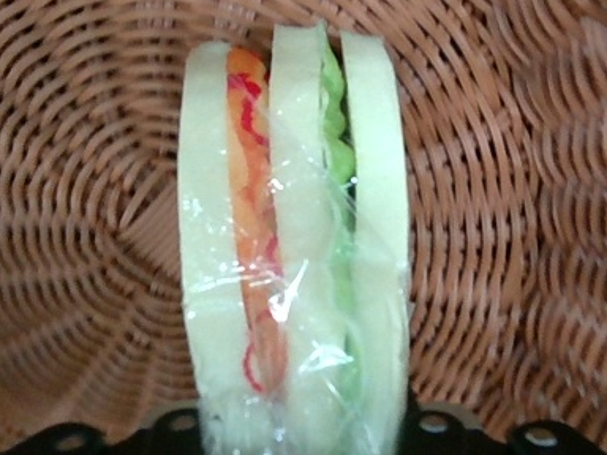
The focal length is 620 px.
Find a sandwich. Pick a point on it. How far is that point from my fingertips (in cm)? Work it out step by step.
Where the fingertips would meet: at (319, 373), depth ≈ 16.3 cm
Sandwich: at (291, 161), depth ≈ 12.3 cm
Forward = object depth - fingertip depth = 12.3 - 16.3 = -4.0 cm
Right of the fingertips ≈ -0.3 cm
Down from the fingertips ≈ -5.5 cm
Distance = √(forward² + right² + down²) = √((-4.0)² + (-0.3)² + (-5.5)²) = 6.8 cm
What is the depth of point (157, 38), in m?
0.180
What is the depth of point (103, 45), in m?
0.180
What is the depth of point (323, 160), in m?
0.125
